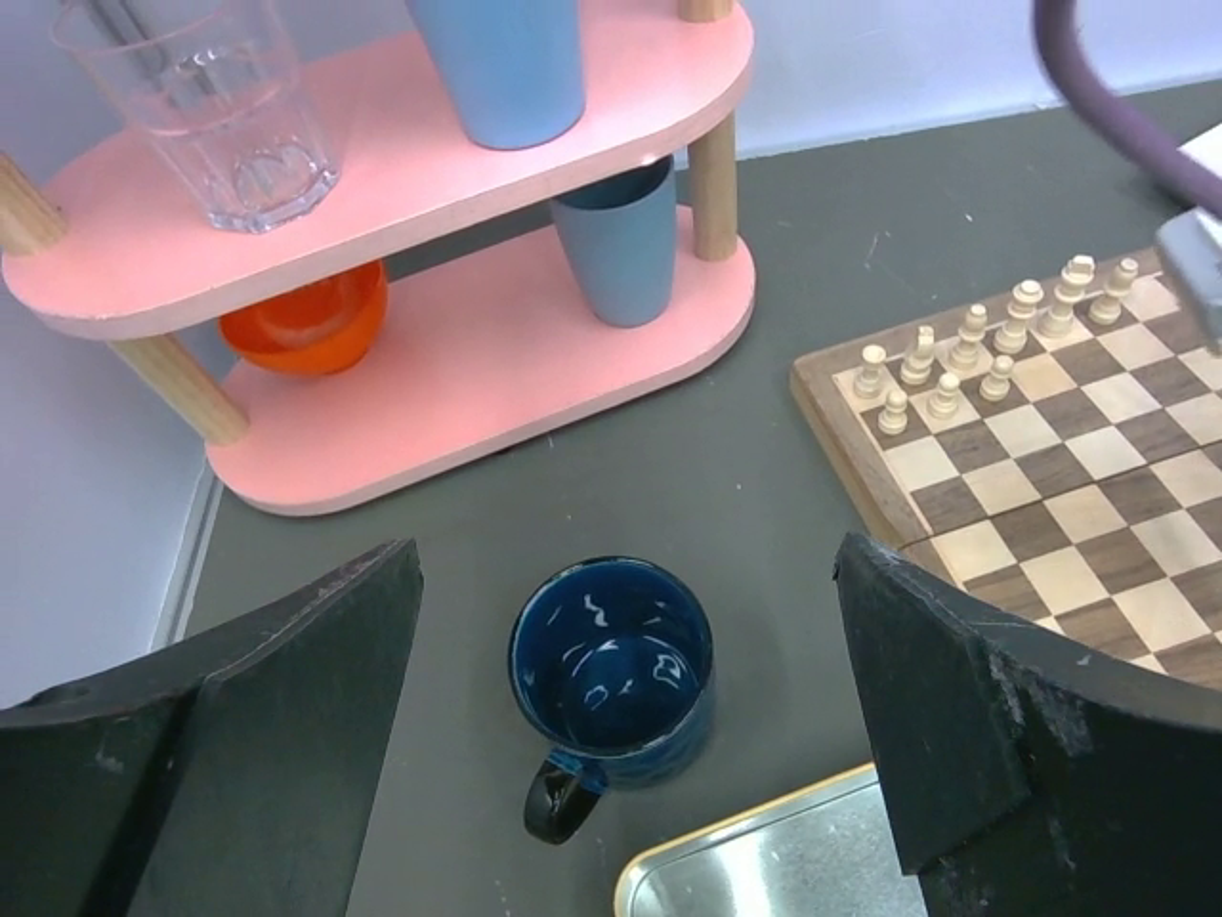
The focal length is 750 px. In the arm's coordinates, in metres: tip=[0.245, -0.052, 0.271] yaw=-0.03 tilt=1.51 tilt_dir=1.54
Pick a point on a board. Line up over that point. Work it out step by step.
Board: at (1062, 497)
Where the gripper would land: (702, 821)
Offset right in the image ≈ 0.201 m
Offset up in the image ≈ 0.145 m
Image right, in the arm's axes = (cos(yaw), sin(yaw)) = (cos(-0.03), sin(-0.03)) = (1.000, -0.030)
Image up, in the arm's axes = (-sin(yaw), cos(yaw)) = (0.030, 1.000)
Move = offset right * image right + offset up * image up = 0.201 * (1.000, -0.030) + 0.145 * (0.030, 1.000) = (0.205, 0.139) m
Target = tip + move = (0.245, -0.052) + (0.205, 0.139) = (0.450, 0.087) m
Length of the move = sqrt(0.205^2 + 0.139^2) = 0.248 m
Already lined up (within 0.02 m)? 0.248 >= 0.02, so no
